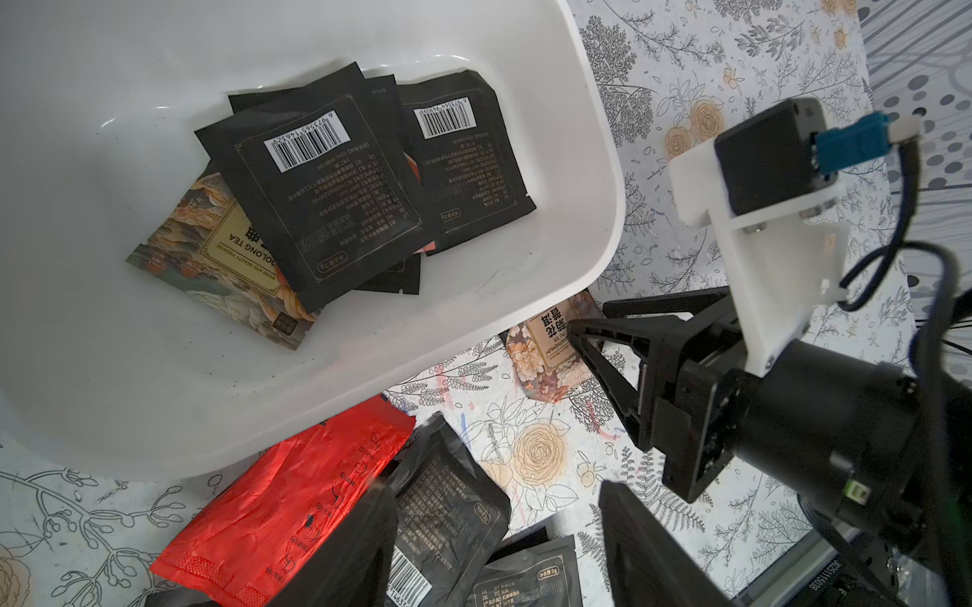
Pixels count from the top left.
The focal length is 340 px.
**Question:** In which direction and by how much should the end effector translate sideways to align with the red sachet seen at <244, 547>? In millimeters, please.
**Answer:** 105 millimeters left

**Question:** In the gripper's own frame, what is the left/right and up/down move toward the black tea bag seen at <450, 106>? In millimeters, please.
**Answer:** 23 millimeters left, then 95 millimeters up

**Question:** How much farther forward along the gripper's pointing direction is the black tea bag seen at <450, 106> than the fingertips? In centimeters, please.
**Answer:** 16 centimeters

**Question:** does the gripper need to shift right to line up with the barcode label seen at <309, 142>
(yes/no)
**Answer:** no

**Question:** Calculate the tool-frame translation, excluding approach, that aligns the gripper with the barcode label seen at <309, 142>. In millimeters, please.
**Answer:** 87 millimeters left, then 80 millimeters up

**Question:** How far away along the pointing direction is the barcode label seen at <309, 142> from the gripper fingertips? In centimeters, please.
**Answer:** 12 centimeters

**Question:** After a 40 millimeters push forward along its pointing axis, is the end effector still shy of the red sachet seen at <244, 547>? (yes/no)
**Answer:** no

